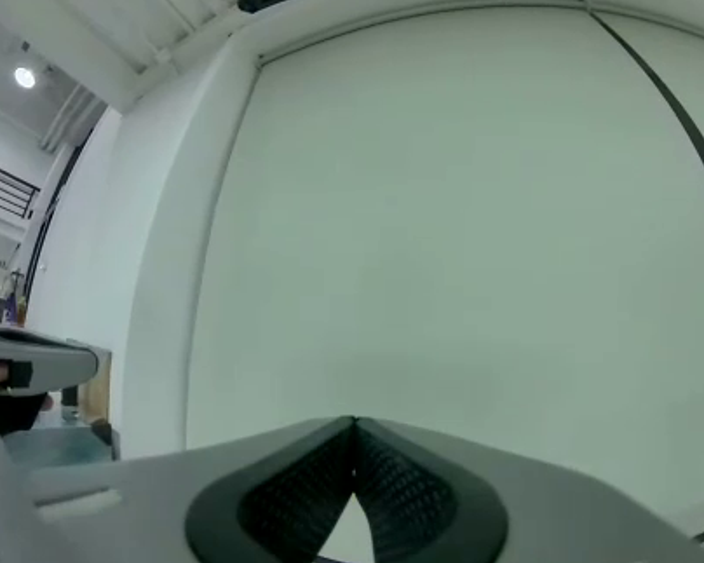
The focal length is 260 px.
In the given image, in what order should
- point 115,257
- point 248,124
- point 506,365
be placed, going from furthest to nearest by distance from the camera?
point 248,124 → point 115,257 → point 506,365

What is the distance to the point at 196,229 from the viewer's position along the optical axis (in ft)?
2.841

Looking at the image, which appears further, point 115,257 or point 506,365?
point 115,257

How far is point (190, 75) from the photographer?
3.624 feet

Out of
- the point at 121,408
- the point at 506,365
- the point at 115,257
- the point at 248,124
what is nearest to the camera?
the point at 506,365

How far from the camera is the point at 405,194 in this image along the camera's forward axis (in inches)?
25.92

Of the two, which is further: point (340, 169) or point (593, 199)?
point (340, 169)

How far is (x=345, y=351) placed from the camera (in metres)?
0.601

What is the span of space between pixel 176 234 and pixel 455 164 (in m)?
0.889

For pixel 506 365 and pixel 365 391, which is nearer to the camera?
pixel 506 365

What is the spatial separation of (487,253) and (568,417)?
0.394 m

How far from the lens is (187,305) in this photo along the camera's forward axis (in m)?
0.810

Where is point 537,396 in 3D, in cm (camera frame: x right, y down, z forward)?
(37.7, 23.3, 44.1)

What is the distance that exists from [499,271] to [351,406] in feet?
1.476

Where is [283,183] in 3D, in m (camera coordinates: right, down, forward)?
(-0.224, -0.319, 0.817)

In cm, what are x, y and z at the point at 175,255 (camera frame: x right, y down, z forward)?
(-58.9, -8.9, 78.1)

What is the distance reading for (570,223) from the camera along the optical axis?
49.9cm

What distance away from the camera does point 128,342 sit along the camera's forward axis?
604 millimetres

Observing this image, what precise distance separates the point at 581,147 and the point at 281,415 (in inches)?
41.92

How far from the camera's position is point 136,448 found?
22.03 inches

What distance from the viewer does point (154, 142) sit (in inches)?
37.58

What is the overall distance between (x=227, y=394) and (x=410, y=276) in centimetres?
60.4

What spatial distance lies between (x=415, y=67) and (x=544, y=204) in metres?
0.687
